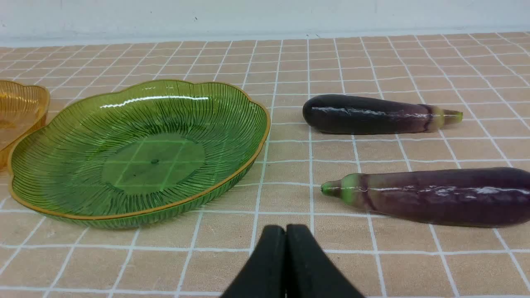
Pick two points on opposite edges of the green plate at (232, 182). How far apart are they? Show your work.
Actual span ≈ 24.0 cm
Edges: (9, 190), (270, 120)
Span in the image = sqrt((270 - 9)^2 + (190 - 120)^2) = 270 px
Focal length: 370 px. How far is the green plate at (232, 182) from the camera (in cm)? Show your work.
Depth = focal length * actual span / span in the image = 370 * 24.0 / 270 = 32.9 cm
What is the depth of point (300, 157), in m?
0.400
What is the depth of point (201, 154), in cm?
41.2
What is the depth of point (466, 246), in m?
0.294
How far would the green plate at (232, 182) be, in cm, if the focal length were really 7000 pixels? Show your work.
Depth = focal length * actual span / span in the image = 7000 * 24.0 / 270 = 622.2 cm
